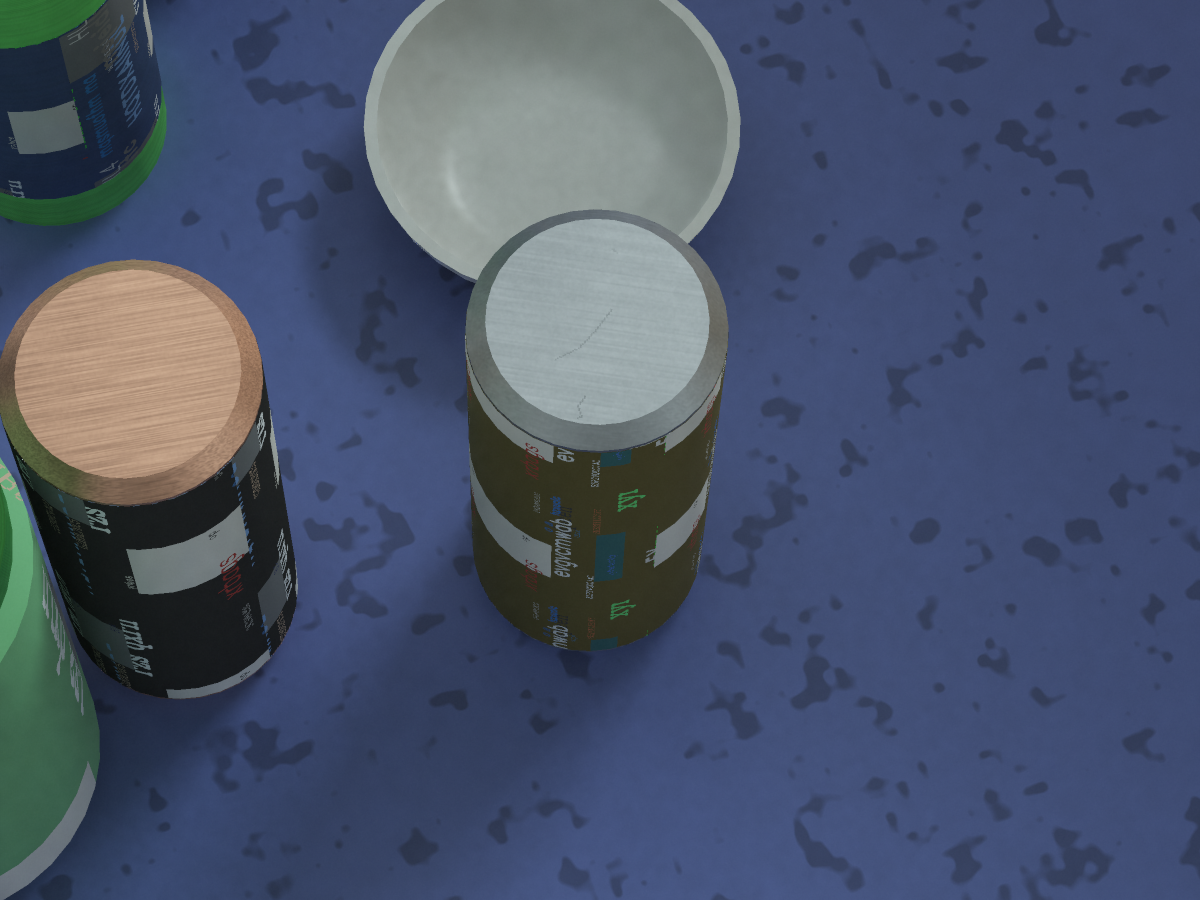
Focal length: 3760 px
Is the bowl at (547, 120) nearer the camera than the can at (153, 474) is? no
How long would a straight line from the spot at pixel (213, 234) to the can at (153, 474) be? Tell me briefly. The 3D distance between the spot at pixel (213, 234) and the can at (153, 474) comes to 17.6cm.
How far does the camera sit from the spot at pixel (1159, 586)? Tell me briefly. The spot at pixel (1159, 586) appears at a camera distance of 87.8cm.
